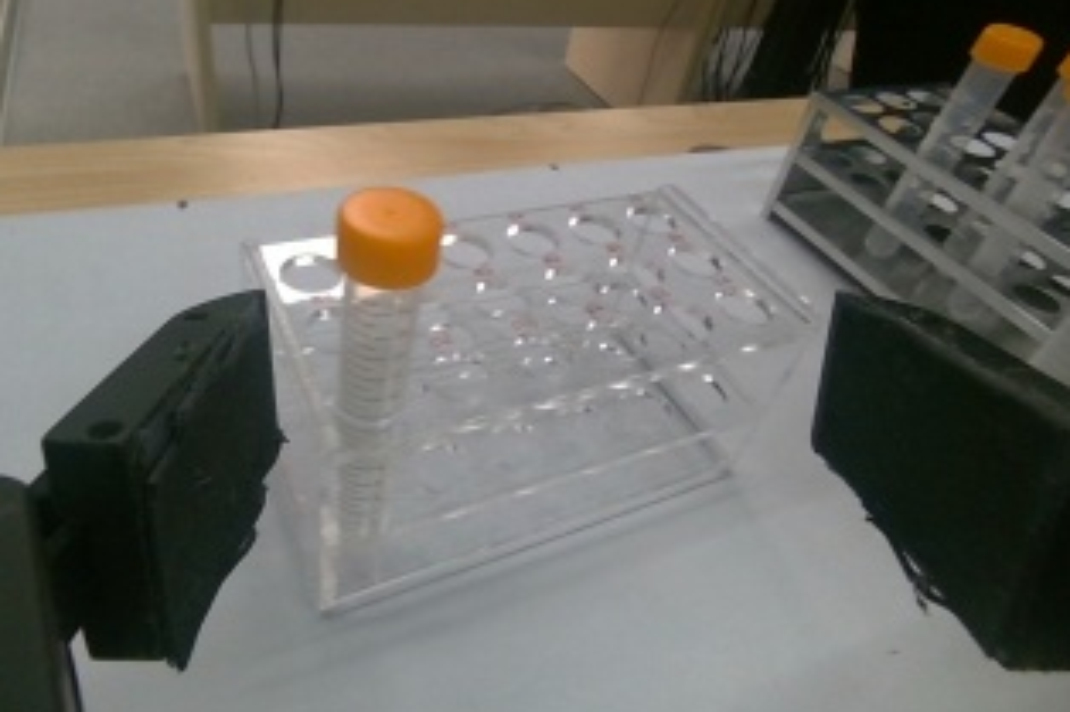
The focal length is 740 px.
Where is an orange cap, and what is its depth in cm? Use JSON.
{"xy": [386, 226], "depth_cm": 14.0}
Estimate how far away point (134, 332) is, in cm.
27.8
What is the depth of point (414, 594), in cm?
21.5
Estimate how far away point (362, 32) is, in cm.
236.8
